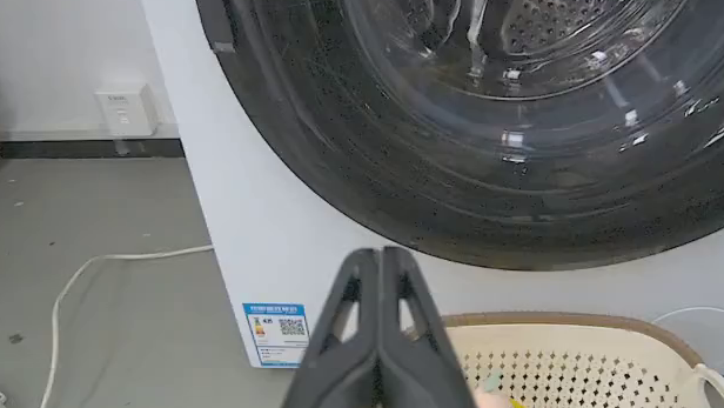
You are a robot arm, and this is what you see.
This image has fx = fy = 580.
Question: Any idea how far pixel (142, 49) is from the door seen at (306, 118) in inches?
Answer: 30.0 in

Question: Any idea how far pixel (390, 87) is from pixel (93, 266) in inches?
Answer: 27.3 in

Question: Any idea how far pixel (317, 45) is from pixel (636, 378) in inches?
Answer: 17.7 in

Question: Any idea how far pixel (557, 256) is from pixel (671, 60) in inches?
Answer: 7.3 in

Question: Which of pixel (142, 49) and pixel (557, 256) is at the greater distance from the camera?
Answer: pixel (142, 49)

